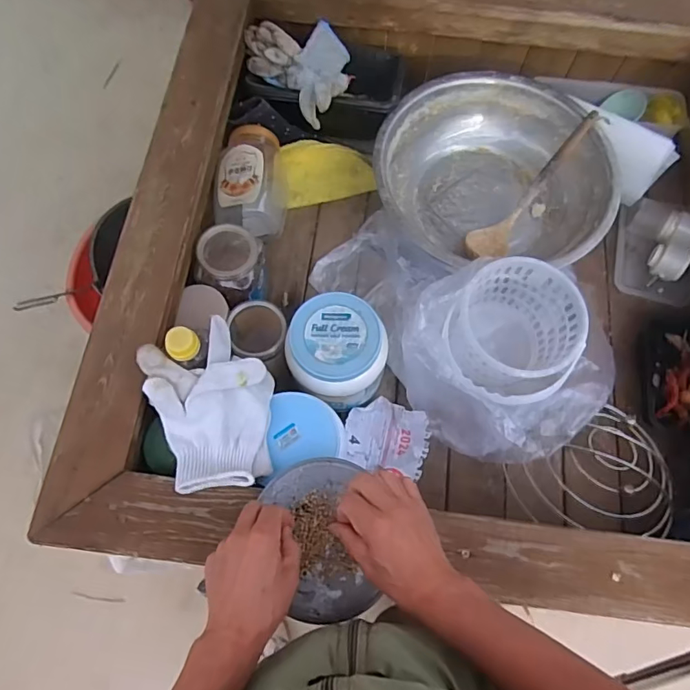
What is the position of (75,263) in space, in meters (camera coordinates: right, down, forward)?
(-0.679, -0.204, 1.259)

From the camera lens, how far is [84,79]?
1.609 metres

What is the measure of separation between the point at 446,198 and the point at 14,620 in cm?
132.4

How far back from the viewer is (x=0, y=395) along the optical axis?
1.231 m

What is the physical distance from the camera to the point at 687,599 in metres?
0.508

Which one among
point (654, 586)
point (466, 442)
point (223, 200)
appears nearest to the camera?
point (654, 586)

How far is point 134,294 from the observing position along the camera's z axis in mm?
607

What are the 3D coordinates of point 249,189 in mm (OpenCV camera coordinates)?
(-150, -243, 782)

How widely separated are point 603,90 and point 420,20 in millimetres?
379

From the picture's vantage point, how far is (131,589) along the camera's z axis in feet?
3.850

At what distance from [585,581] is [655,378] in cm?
40.5

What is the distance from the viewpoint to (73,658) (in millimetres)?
1160

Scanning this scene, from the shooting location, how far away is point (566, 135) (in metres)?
0.854

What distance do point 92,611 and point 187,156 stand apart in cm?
106.3

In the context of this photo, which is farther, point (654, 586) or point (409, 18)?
point (409, 18)

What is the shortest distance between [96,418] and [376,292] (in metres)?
0.456

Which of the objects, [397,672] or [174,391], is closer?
[397,672]

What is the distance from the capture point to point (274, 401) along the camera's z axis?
23.89 inches

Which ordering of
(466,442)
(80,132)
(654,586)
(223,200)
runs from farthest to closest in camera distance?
1. (80,132)
2. (223,200)
3. (466,442)
4. (654,586)

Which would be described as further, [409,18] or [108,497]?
[409,18]

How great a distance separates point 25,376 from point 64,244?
0.488 m

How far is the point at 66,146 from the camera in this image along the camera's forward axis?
5.140ft

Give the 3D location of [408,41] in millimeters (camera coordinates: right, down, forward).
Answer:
(112, -535, 882)
